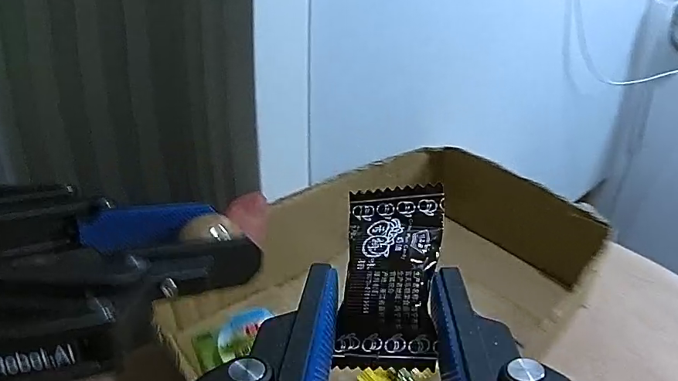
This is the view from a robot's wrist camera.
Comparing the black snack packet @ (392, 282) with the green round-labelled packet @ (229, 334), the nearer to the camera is the black snack packet.
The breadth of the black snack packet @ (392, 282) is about 0.9 in.
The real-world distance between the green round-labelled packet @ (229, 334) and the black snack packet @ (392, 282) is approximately 6.4 in.
